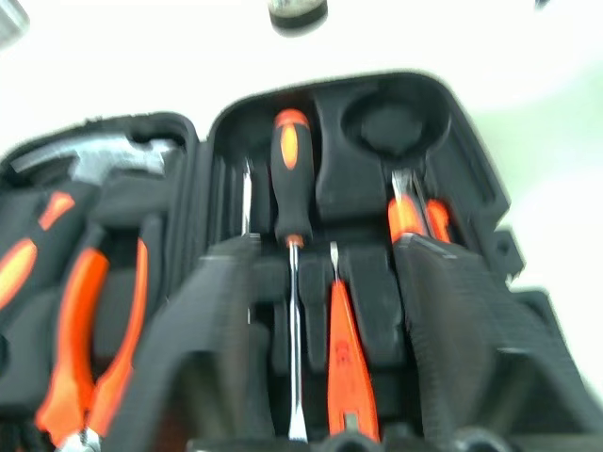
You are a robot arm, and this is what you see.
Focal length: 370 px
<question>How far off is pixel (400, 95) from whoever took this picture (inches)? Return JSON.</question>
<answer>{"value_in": 8.7}</answer>
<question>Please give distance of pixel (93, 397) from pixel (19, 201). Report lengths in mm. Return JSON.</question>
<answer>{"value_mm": 144}</answer>
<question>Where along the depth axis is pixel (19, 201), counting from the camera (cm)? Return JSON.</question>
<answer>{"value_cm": 22.8}</answer>
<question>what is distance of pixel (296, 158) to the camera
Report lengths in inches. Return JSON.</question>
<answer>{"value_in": 8.0}</answer>
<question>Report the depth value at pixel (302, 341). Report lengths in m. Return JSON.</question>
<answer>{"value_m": 0.160}</answer>
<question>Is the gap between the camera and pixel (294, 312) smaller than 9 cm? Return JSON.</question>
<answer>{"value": false}</answer>
